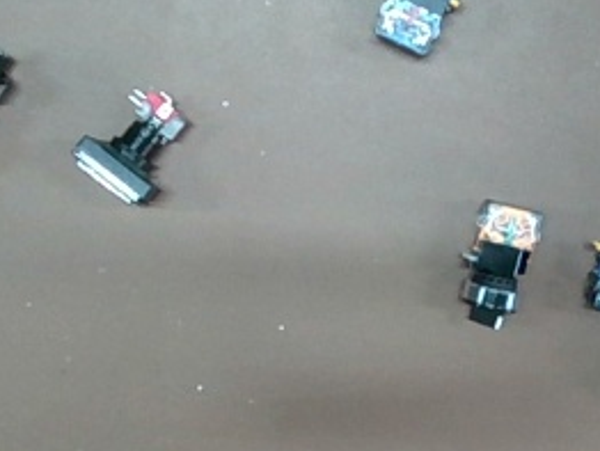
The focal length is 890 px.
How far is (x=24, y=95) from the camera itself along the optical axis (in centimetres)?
57.0

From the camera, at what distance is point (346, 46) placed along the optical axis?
548 millimetres

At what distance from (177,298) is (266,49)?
0.548 feet

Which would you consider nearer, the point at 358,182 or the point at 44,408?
the point at 358,182

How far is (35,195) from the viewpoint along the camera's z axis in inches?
22.74

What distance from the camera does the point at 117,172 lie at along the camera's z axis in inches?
21.29

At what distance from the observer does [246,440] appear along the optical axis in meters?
0.586

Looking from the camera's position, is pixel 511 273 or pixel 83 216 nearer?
pixel 511 273

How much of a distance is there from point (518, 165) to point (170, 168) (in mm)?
217

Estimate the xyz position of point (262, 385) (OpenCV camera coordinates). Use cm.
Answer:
(-2.4, 10.5, 58.0)

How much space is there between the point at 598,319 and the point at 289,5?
0.276 meters

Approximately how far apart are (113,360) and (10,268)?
87 mm

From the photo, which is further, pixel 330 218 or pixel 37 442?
pixel 37 442

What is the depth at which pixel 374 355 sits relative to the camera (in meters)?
0.570

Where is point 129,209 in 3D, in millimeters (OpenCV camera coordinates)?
(-106, -9, 573)

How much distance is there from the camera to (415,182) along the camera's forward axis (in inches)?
21.81

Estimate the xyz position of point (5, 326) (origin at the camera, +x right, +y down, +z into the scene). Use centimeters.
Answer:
(-18.9, 6.6, 59.1)

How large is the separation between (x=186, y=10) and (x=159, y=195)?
11.5 centimetres

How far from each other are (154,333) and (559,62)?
0.308 meters

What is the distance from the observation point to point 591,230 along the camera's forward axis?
1.795 ft

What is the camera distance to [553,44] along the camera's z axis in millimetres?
536
